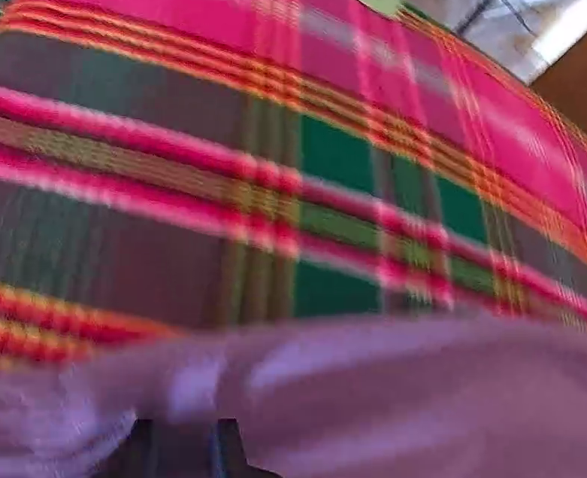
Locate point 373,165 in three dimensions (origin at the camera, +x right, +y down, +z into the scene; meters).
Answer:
(0.038, -0.034, 0.210)

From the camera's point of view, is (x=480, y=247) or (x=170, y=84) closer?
(x=170, y=84)

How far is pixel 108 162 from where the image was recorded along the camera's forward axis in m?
0.149

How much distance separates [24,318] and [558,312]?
271mm

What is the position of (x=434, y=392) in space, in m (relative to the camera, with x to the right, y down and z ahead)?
(0.052, 0.051, 0.152)

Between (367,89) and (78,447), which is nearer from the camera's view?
(78,447)

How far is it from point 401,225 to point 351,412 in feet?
0.308

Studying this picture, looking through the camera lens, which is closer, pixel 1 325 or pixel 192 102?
pixel 1 325

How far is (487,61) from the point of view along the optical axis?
1.165ft

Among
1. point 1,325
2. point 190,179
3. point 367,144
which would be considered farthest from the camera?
point 367,144

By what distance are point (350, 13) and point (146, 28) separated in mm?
146

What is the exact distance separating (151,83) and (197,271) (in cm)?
8.4

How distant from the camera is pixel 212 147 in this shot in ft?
0.564

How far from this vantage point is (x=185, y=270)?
14.4 cm

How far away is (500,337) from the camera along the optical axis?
0.179 metres

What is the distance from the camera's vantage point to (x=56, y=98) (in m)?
0.152

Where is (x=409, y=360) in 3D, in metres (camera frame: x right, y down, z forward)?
(0.041, 0.039, 0.149)

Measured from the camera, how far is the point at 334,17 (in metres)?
0.265

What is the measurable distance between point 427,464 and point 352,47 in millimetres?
219

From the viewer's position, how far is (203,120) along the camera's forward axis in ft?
0.579

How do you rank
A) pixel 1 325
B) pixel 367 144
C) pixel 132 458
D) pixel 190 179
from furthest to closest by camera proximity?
pixel 367 144
pixel 190 179
pixel 1 325
pixel 132 458

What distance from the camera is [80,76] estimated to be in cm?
16.1
